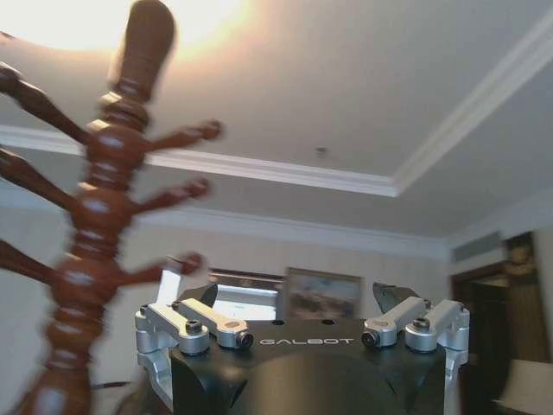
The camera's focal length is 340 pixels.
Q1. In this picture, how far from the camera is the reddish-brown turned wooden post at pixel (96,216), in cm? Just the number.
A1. 41.1

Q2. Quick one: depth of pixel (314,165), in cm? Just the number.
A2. 274.8

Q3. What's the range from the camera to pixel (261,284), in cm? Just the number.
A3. 340.6

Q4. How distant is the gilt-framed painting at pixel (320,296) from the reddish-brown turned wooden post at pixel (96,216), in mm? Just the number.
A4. 3245

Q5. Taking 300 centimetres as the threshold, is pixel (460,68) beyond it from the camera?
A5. No

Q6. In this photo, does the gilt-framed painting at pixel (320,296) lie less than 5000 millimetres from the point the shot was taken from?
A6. Yes

